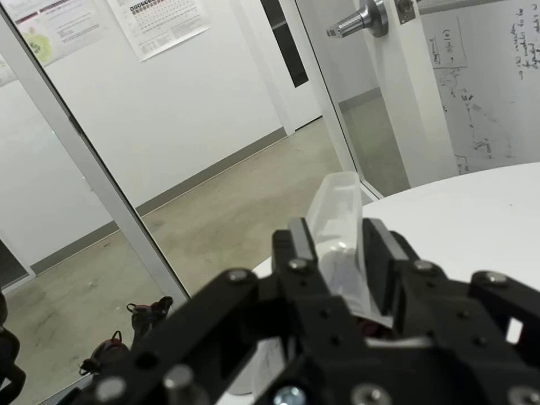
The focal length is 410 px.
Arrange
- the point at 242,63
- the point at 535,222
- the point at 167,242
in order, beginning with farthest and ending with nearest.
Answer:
1. the point at 242,63
2. the point at 167,242
3. the point at 535,222

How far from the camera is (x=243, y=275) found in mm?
121

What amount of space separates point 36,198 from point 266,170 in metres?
1.663

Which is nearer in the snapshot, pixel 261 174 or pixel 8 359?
pixel 8 359

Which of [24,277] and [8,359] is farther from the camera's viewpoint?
[24,277]

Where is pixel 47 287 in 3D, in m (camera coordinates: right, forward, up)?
(-1.541, 2.813, -0.587)

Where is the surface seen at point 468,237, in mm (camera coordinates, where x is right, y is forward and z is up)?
(258, 545, -45)

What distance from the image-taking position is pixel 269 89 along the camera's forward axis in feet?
10.406

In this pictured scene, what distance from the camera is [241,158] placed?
129.04 inches

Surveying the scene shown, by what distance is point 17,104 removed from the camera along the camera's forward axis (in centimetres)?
267.9

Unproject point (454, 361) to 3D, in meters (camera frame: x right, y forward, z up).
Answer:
(0.038, 0.086, -0.033)

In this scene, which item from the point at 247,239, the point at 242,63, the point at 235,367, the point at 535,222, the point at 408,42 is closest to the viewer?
the point at 235,367

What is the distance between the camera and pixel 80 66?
8.866 feet

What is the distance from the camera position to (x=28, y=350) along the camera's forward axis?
7.191ft

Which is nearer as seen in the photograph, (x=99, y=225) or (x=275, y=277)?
(x=275, y=277)

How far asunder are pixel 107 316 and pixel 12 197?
4.414ft

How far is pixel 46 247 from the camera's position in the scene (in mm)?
3045

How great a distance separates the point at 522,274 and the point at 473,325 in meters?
0.435

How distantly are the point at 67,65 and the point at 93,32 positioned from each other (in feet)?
0.890

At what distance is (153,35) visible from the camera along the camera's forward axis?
2.785 metres

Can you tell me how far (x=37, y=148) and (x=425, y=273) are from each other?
3172 millimetres

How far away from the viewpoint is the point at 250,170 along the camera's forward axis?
9.946ft

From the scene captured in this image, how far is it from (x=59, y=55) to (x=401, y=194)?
8.801 feet
